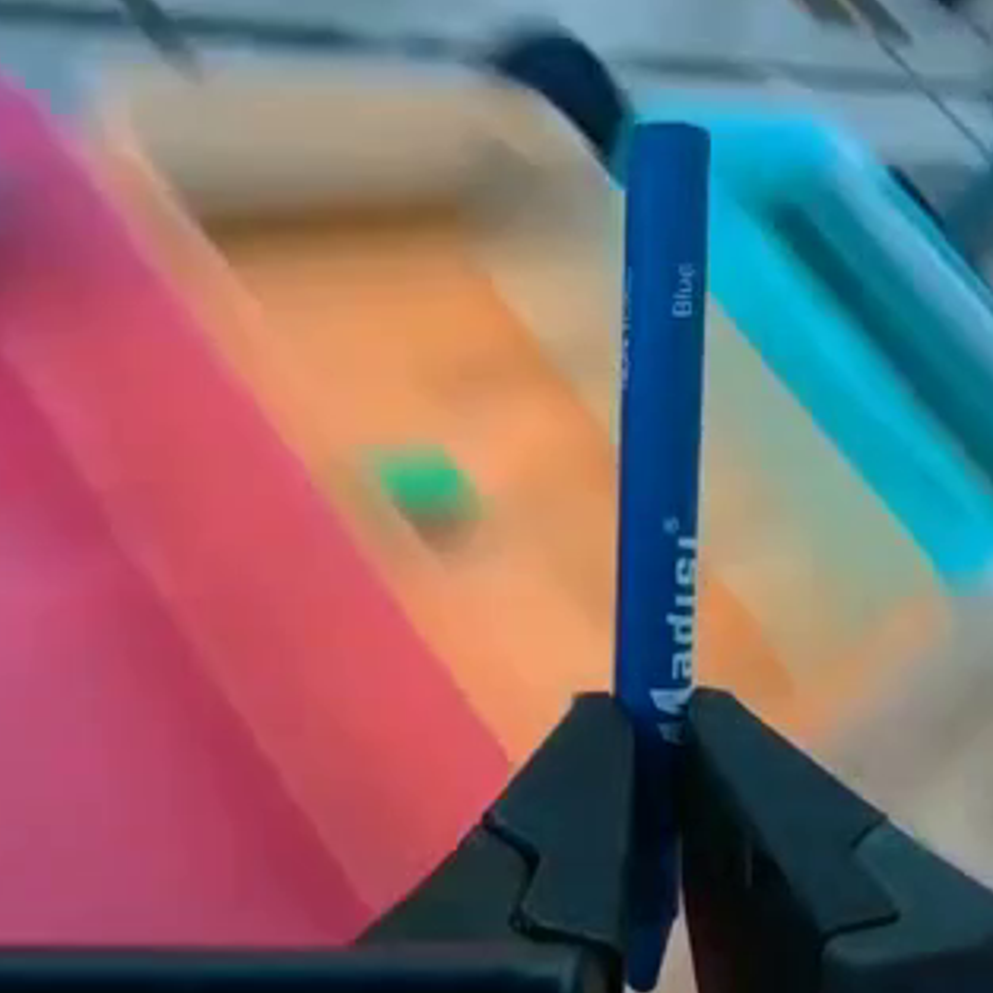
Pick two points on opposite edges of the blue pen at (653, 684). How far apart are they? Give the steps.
True span: about 8.0 cm
Endpoints: (645, 988), (669, 125)
Apparent span = sqrt((669 - 645)^2 + (988 - 125)^2) = 863 px
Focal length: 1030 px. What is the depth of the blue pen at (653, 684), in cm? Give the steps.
Distance from the camera = focal length * true span / apparent span = 1030 * 8.0 / 863 = 9.5 cm
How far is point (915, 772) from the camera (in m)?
0.391
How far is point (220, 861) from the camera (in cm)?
24.1
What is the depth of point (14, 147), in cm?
25.8
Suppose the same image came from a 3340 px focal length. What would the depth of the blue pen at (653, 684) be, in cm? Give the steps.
Distance from the camera = focal length * true span / apparent span = 3340 * 8.0 / 863 = 31.0 cm
